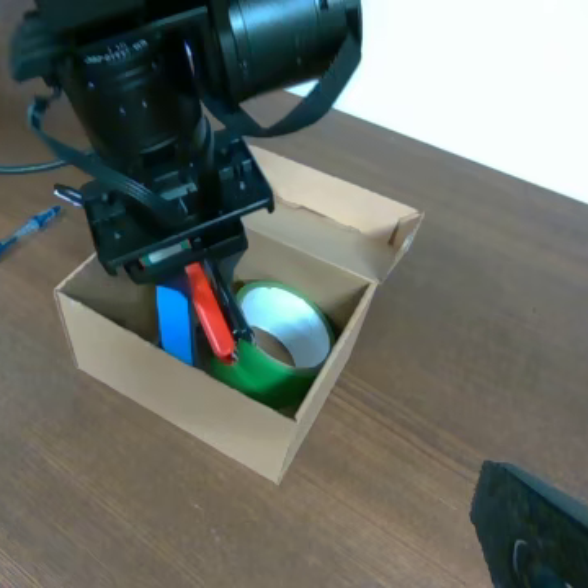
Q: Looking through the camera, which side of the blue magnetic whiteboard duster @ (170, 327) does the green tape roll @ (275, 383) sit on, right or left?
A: right
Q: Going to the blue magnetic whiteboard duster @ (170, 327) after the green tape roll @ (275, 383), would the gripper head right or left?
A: left
